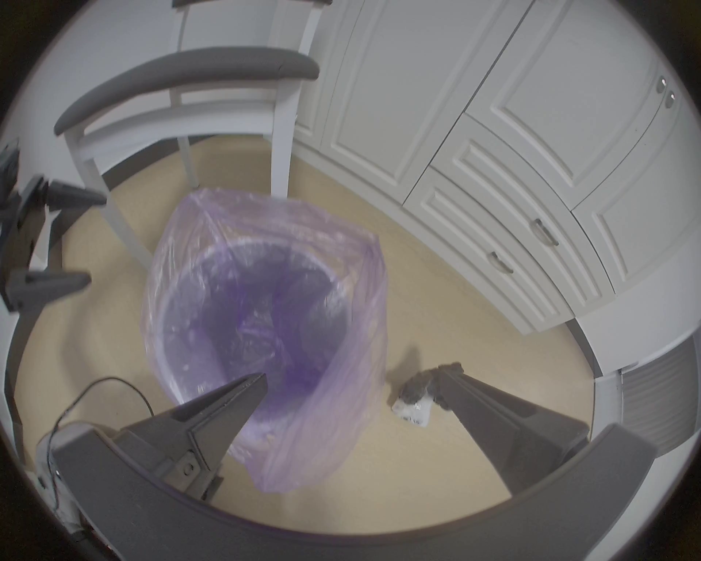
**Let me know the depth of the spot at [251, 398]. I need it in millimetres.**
~72 mm

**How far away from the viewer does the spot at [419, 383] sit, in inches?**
~13.9 in

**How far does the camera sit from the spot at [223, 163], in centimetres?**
~61.5 cm

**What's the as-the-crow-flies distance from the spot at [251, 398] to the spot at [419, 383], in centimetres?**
~37.4 cm

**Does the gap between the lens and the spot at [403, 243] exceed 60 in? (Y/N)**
N

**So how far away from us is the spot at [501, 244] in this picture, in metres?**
~0.513 m

